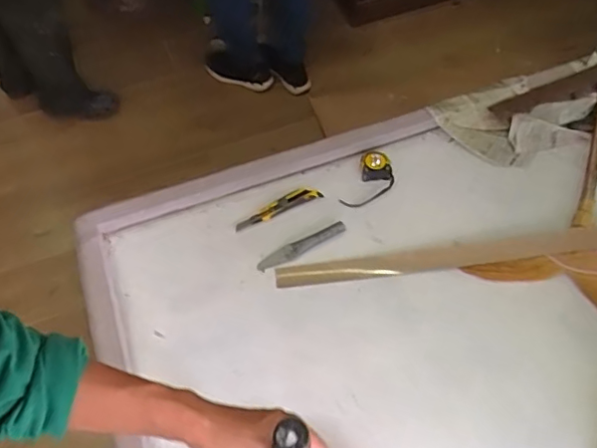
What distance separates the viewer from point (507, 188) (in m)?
1.28

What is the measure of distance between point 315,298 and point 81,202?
3.220ft

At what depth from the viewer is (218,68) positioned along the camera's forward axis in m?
1.97

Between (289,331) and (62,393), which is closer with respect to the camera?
(62,393)

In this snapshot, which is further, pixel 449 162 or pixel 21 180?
pixel 21 180

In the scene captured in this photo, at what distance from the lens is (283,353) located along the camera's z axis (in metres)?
1.06

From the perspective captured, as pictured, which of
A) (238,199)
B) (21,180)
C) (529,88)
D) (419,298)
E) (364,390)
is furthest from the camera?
(21,180)

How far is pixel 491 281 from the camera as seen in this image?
3.753 ft

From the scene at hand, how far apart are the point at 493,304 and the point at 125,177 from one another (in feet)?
3.97

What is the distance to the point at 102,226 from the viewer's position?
1193mm

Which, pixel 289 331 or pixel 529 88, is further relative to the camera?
pixel 529 88

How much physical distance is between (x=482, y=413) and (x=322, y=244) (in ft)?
1.45

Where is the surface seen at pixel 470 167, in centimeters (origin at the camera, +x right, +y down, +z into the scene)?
(40.2, -13.3, 132.5)

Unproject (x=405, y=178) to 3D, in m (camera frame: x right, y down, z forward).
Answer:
(0.247, -0.106, 1.304)

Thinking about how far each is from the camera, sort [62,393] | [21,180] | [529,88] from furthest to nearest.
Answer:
[21,180], [529,88], [62,393]

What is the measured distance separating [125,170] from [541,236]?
4.182 ft

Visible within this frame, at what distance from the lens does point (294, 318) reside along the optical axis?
43.76 inches

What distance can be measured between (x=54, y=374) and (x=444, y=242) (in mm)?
891

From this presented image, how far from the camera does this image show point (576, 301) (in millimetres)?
1134

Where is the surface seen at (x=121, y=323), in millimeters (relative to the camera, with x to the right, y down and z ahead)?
(-348, 195, 1099)

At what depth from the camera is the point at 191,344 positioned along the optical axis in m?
1.08

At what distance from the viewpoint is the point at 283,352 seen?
106.0 centimetres

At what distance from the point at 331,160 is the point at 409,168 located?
0.597 ft
